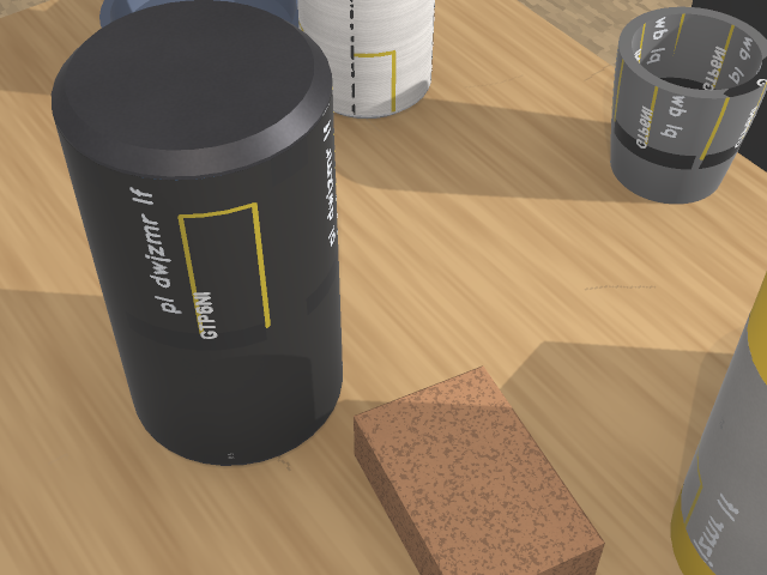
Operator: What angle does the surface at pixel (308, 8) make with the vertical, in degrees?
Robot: 0°.
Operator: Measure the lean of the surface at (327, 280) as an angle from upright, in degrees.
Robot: 0°.
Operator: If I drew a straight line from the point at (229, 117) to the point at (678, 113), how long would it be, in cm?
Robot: 18.3 centimeters.
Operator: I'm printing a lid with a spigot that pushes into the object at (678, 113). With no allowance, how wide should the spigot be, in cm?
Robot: 4.5 centimeters.
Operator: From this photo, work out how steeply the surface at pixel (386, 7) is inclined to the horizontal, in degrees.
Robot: 90°.
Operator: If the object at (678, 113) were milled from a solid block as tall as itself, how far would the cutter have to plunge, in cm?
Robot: 5.1 centimeters.
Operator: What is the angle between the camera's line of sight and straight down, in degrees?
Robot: 42°.
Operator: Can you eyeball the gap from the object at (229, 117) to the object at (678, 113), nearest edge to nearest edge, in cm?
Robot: 12.7 centimeters.
